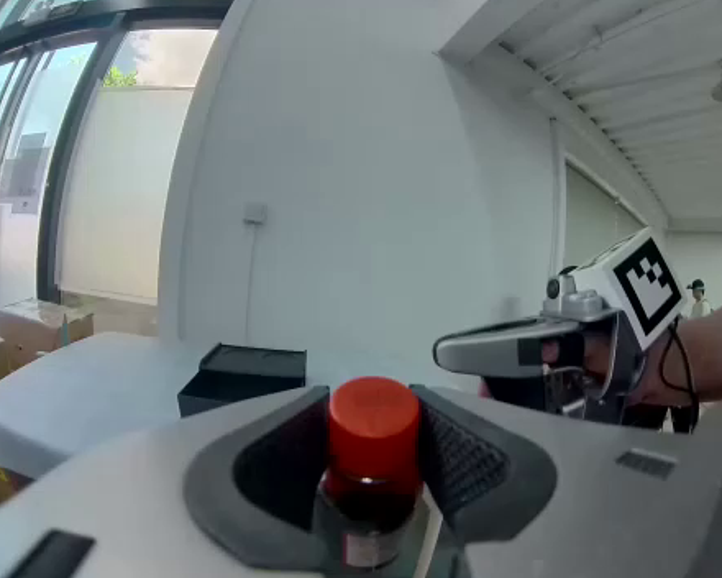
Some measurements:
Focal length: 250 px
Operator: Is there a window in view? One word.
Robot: Yes
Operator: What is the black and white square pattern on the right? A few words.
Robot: A fiducial marker
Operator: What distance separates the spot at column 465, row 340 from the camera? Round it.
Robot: 0.18 m
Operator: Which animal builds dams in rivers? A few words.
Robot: The beaver
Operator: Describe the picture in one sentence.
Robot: A gripper holds a bottle with a red cap in a white-walled room, with a black box on a white table and another hand-held device to the right.
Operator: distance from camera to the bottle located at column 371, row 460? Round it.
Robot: 0.08 m
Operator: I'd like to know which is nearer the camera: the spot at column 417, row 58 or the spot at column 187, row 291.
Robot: The spot at column 187, row 291
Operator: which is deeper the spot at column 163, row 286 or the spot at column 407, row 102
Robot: The spot at column 407, row 102
